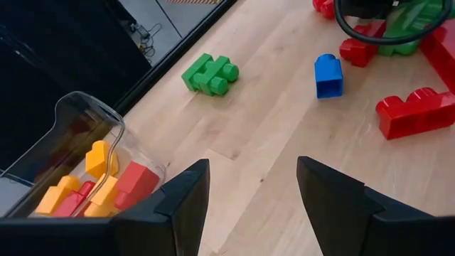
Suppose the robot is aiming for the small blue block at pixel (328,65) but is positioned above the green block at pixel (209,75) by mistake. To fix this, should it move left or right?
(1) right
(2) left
(1) right
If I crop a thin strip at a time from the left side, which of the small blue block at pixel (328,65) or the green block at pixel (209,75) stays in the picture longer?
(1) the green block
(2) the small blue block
(2) the small blue block
